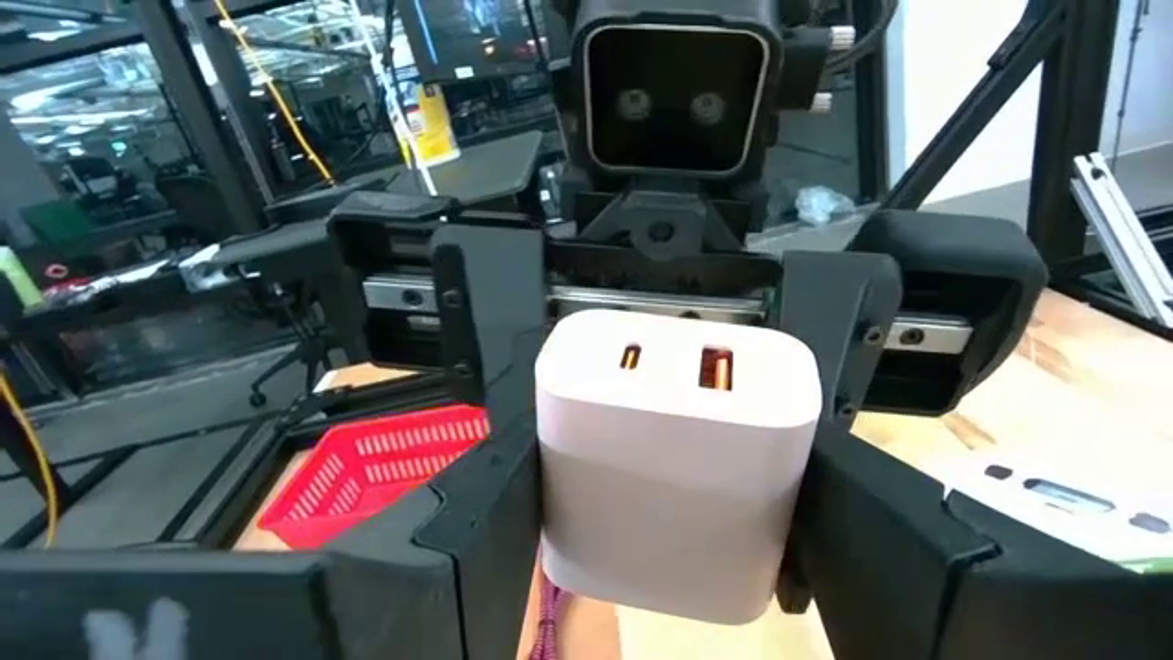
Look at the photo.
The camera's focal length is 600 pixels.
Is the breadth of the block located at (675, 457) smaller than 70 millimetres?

yes

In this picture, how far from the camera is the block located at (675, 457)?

8.6 centimetres

